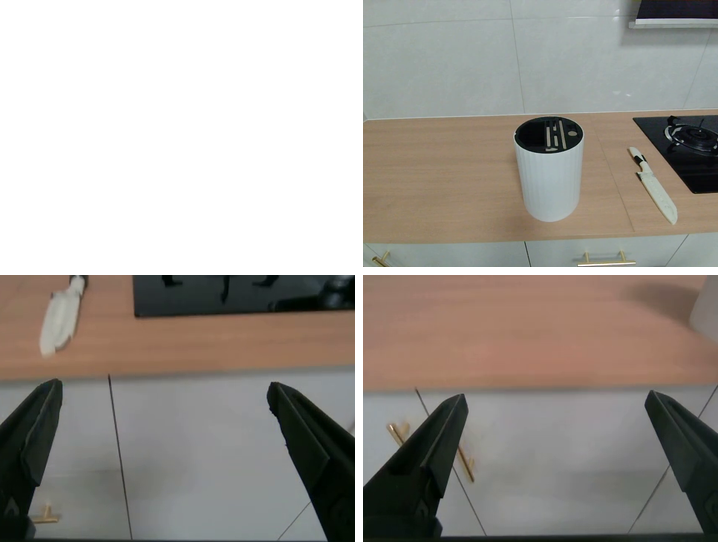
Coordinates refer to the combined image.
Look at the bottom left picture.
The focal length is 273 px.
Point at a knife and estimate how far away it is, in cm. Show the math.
Pixel: (62, 314)
Edge pixels: (47, 305), (78, 313)
Size in pixels = sqrt((78 - 47)^2 + (313 - 305)^2) = 32 px
Actual size ≈ 3.7 cm
Distance = focal length * actual size / size in pixels = 273 * 3.7 / 32 = 31.6 cm
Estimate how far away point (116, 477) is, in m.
0.476
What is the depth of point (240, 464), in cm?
46.1
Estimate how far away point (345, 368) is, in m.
0.304
